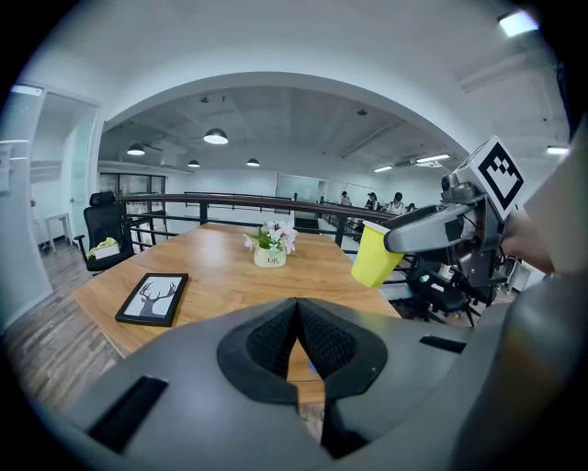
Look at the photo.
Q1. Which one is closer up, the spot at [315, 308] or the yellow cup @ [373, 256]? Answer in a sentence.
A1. From the camera's viewpoint, the closer of the spot at [315, 308] and the yellow cup @ [373, 256] is the spot at [315, 308].

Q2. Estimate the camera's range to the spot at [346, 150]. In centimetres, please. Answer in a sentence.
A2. The spot at [346, 150] is at a depth of 527.8 cm.

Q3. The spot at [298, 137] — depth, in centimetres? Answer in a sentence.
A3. In camera coordinates, the spot at [298, 137] has a depth of 478.4 cm.

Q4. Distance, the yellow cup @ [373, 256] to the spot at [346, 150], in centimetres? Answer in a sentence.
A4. The distance separating the yellow cup @ [373, 256] and the spot at [346, 150] is roughly 664.3 cm.

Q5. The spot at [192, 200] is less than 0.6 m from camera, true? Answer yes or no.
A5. no

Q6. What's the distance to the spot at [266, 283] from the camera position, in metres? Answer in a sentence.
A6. From the lens, the spot at [266, 283] is about 0.431 m away.

